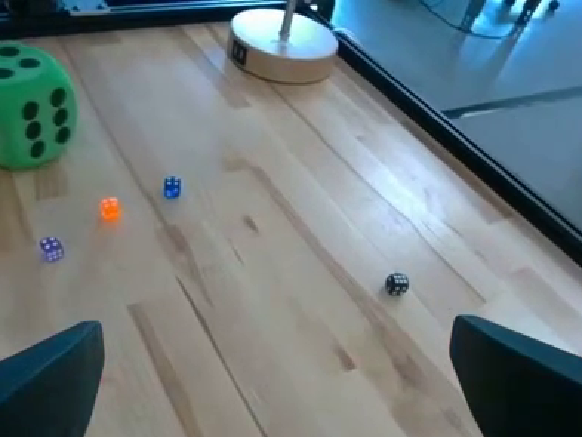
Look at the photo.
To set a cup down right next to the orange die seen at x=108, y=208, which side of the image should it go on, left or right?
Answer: Left
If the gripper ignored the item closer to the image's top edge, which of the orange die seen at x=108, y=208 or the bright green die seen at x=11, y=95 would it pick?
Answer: The orange die
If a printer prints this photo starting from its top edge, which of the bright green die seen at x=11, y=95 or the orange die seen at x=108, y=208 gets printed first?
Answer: The bright green die
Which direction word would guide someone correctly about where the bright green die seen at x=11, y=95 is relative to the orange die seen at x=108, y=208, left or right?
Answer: Left
